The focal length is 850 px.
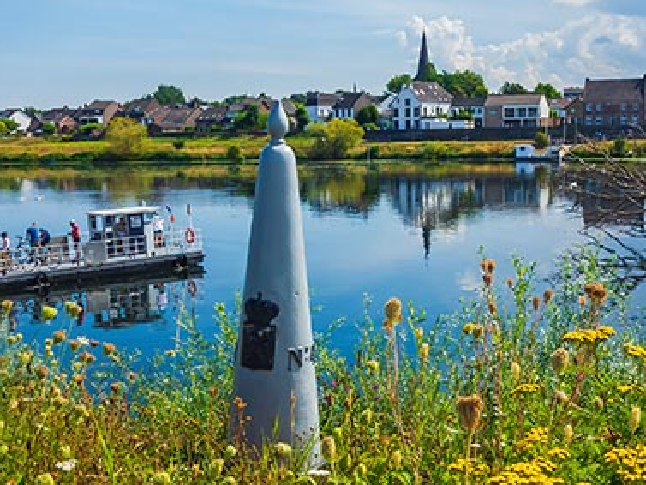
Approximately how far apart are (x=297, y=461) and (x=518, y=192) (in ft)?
186

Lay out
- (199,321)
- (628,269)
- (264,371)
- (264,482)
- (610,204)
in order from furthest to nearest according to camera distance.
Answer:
(610,204), (628,269), (199,321), (264,371), (264,482)

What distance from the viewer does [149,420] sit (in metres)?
7.33

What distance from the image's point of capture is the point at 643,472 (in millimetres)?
2897

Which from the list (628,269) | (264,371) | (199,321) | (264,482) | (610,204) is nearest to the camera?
(264,482)

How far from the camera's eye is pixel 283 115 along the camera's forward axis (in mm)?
6500

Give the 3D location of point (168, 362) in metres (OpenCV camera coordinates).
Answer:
(-3.42, 2.68, 19.31)

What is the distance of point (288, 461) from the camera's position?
525 cm

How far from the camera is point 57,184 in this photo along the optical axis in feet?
254

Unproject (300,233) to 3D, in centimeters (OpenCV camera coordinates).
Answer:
(-16, -6, 646)

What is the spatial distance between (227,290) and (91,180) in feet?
173

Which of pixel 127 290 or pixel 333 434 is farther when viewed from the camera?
pixel 127 290

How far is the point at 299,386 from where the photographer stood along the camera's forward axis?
5957mm

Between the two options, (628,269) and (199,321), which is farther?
(628,269)

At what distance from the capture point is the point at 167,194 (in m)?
65.2

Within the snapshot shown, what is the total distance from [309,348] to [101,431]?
1876mm

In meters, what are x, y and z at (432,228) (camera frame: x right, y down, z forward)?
(5.57, -0.69, 42.88)

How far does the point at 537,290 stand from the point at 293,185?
65.5 feet

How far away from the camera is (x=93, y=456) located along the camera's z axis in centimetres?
469

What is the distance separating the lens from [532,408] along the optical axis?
5521 mm

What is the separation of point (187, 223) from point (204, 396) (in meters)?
40.8

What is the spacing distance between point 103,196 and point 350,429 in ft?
198

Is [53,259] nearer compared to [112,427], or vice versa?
[112,427]
